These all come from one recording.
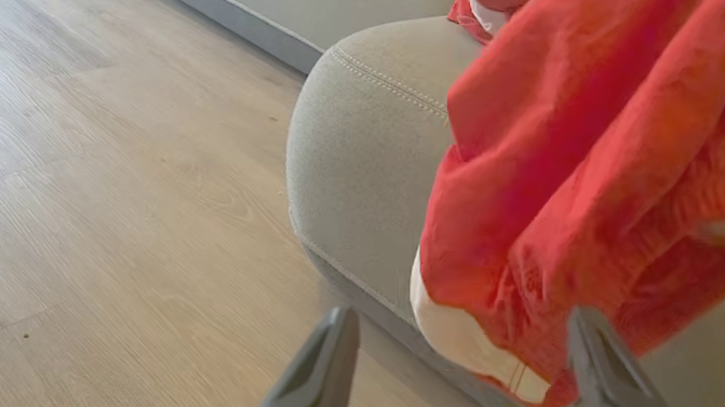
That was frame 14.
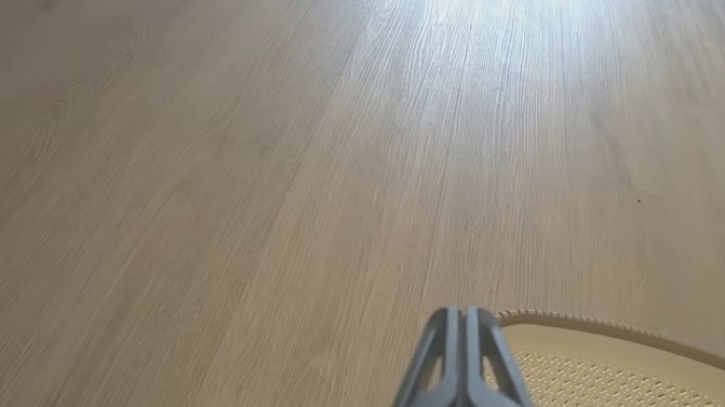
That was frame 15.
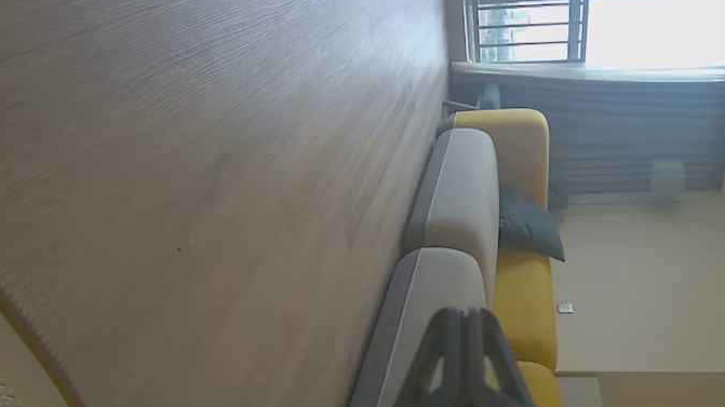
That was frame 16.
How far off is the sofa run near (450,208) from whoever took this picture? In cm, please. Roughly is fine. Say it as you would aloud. two hundred eighteen centimetres
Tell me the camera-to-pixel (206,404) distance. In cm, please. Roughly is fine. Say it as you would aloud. eighty-seven centimetres
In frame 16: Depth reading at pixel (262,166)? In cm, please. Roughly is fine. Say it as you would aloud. one hundred ten centimetres
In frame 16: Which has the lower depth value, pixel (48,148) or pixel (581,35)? pixel (48,148)
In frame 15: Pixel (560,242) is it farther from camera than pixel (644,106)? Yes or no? no
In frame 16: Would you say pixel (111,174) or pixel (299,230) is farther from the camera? pixel (299,230)
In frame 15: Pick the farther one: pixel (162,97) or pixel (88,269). pixel (162,97)
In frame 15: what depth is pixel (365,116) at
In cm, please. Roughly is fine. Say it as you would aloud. eighty-one centimetres
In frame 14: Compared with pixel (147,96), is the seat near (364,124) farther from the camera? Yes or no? no
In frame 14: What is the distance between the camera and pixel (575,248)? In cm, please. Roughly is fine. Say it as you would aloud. seventeen centimetres
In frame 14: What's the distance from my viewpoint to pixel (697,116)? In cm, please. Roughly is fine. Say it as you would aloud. sixteen centimetres
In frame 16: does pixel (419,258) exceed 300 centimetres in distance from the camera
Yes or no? no
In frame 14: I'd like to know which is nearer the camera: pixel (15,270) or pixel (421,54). pixel (421,54)
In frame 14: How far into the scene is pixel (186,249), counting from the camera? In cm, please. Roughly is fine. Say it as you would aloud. eighty centimetres
